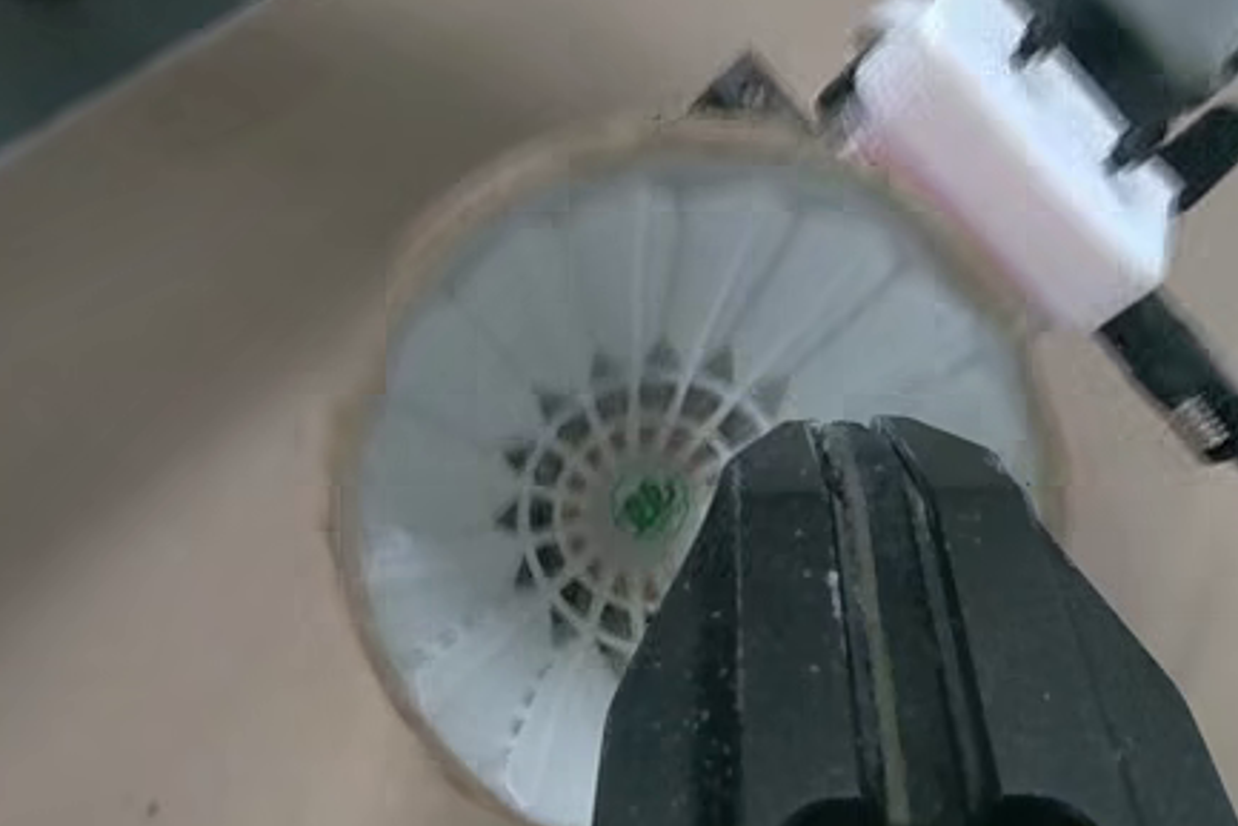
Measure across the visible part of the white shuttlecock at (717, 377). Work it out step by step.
Physical size ≈ 7.5 cm
Opposite edges: (356, 629), (936, 225)
Size in the image = √((936 - 356)² + (629 - 225)²) = 707 px
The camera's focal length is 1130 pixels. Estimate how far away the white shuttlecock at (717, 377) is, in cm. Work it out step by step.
Depth = focal length × physical size / size in the image = 1130 × 7.5 / 707 = 12.0 cm
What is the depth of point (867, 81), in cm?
12.0
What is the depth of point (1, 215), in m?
0.198
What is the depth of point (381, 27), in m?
0.256
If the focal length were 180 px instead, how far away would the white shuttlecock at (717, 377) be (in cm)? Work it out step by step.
Depth = focal length × physical size / size in the image = 180 × 7.5 / 707 = 1.9 cm
